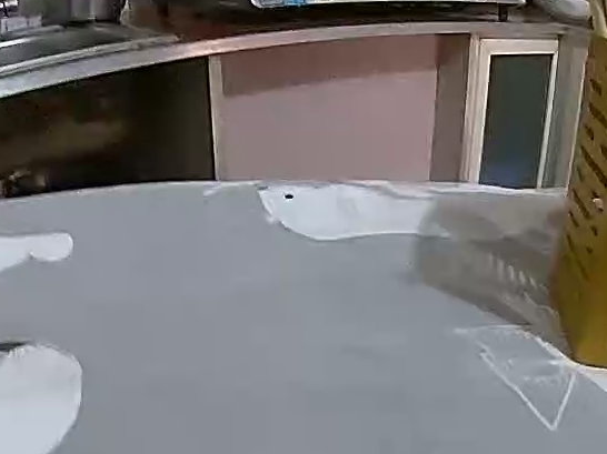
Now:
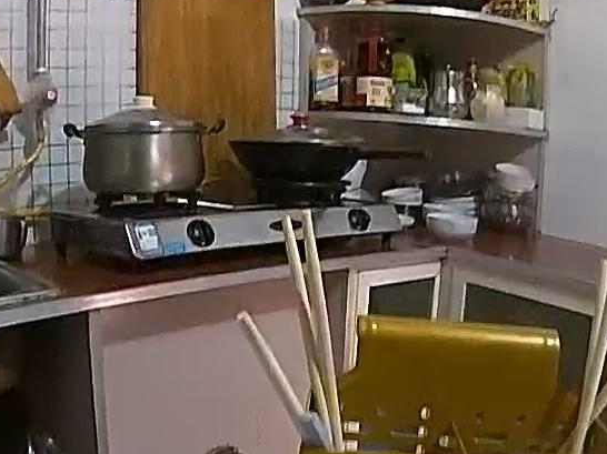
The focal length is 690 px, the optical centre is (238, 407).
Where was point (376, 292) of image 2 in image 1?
[497, 61]
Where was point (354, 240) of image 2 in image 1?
[472, 7]
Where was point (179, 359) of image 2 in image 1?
[300, 114]
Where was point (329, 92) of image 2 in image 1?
out of view
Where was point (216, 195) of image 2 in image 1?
out of view
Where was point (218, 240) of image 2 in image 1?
out of view
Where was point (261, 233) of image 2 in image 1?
out of view
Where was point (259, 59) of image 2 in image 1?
out of view
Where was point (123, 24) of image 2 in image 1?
out of view
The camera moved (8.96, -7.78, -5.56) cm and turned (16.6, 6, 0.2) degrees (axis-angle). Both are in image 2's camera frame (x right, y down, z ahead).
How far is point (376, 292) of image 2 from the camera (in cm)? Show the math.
In image 1: (497, 61)
Lens distortion: too large to triangulate
Depth ≈ 146.4 cm
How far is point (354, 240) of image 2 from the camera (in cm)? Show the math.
In image 1: (472, 7)
Lens distortion: too large to triangulate
Depth ≈ 149.9 cm
